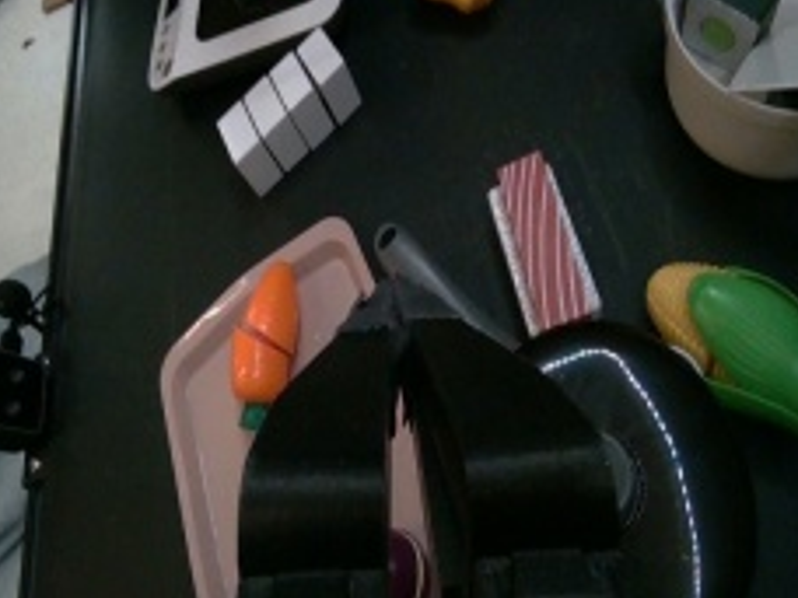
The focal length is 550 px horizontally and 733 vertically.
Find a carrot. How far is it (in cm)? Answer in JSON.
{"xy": [264, 337], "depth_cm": 33.1}
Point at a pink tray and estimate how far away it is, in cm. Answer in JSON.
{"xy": [208, 424], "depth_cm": 35.9}
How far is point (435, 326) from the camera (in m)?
0.11
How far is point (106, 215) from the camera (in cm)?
48.2
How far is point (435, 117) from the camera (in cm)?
38.8
